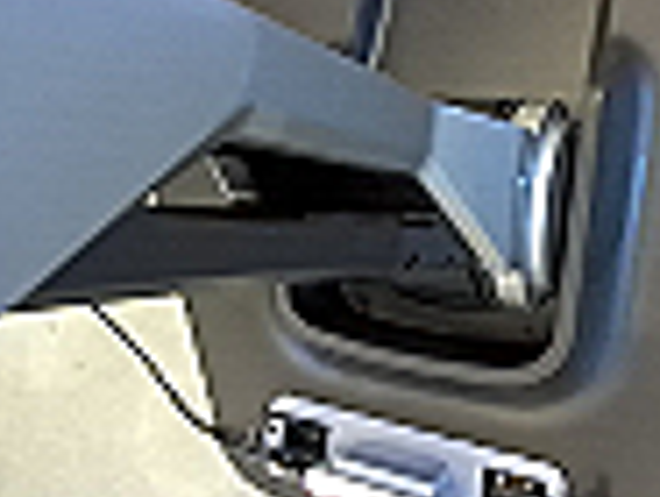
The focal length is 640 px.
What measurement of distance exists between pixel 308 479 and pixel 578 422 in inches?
7.20

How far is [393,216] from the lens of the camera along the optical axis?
29.3cm

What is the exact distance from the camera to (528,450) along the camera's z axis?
0.377 m

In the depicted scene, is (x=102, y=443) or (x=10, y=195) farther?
(x=102, y=443)

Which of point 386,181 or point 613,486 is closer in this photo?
point 386,181

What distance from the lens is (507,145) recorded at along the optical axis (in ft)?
0.987

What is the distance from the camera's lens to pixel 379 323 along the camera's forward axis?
0.492 meters

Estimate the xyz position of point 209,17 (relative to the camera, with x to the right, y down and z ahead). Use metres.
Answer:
(-0.026, -0.052, 0.148)

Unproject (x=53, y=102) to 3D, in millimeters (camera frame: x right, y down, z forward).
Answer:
(-46, -25, 117)

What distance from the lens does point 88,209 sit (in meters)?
0.131

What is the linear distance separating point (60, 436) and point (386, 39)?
3.148 feet

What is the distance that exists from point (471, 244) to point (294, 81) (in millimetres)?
146

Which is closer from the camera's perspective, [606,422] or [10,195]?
[10,195]

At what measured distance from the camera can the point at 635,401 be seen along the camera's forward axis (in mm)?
344

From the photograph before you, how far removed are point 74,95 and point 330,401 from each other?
0.380 metres

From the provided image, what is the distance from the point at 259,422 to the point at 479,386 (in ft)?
0.623

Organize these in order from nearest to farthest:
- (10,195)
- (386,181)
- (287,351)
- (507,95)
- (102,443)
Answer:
(10,195), (386,181), (507,95), (287,351), (102,443)

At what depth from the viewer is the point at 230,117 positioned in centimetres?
16.0

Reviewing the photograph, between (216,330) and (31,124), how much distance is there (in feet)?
1.413

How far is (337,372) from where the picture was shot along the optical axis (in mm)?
468

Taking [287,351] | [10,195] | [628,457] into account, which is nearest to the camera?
[10,195]

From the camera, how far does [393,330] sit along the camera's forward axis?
470mm

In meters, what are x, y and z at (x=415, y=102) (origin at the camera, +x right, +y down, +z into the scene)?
(0.033, -0.057, 0.246)
